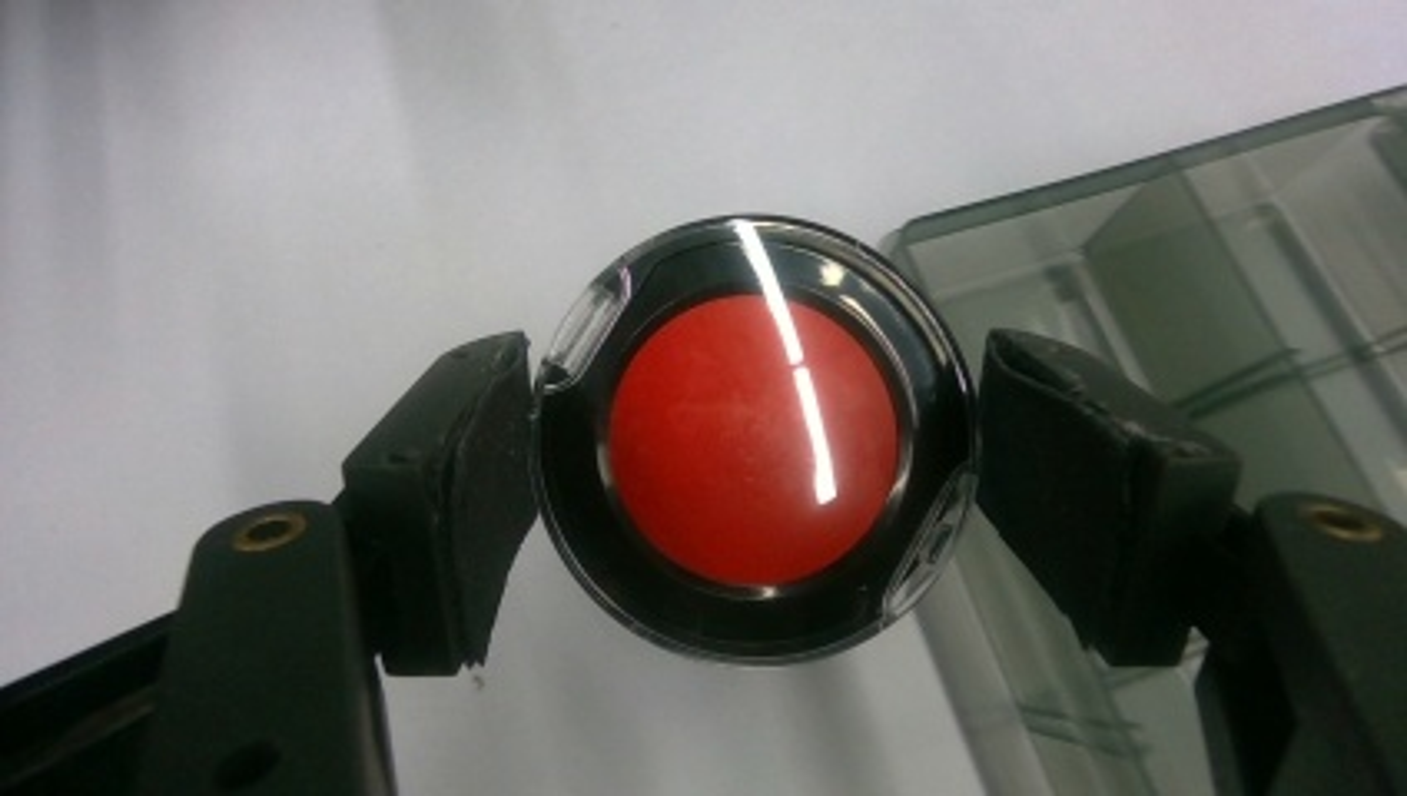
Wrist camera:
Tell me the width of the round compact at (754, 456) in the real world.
Around 5.4 cm.
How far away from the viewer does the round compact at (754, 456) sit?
Around 8.8 cm.
